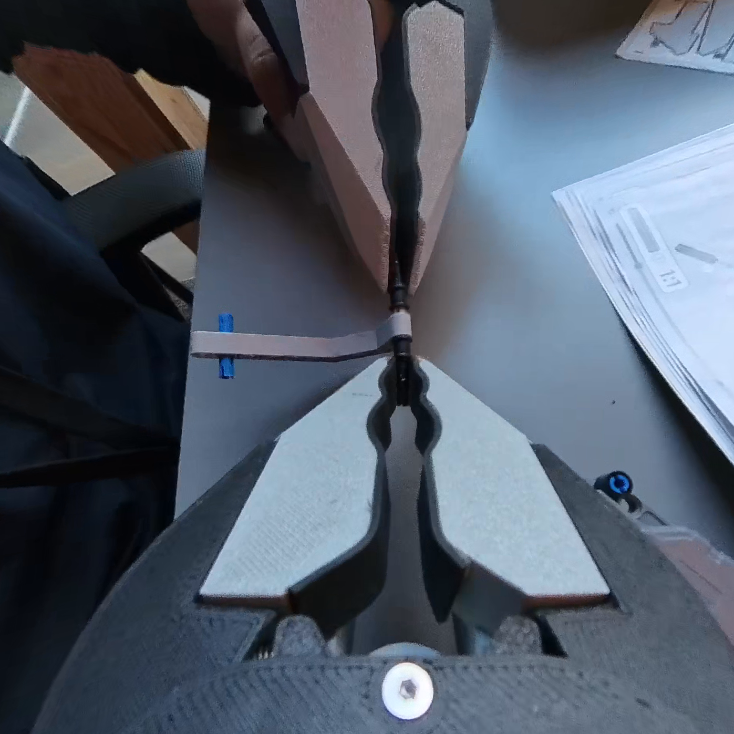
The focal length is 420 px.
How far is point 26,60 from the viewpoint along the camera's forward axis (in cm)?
80.7

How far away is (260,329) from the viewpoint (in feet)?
0.70

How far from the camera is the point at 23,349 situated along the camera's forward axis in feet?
0.77

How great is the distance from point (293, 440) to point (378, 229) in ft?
0.27

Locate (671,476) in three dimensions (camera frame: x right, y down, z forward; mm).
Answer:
(102, 37, 129)

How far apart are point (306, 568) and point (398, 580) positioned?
9.1 centimetres

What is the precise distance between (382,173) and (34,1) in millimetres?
269

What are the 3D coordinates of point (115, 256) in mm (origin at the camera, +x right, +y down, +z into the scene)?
(-232, -99, 434)

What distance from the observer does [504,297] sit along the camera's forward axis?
0.586 ft

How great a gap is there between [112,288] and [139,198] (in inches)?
7.07

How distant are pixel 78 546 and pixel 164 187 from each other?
32.8cm

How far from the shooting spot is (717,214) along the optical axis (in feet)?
0.53

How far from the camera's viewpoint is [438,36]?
0.522 ft

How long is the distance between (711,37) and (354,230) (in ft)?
0.68

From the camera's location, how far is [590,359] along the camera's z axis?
155mm

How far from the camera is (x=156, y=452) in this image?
0.25m

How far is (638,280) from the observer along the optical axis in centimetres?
16.1

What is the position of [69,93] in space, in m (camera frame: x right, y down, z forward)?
(-0.522, -0.480, 0.860)
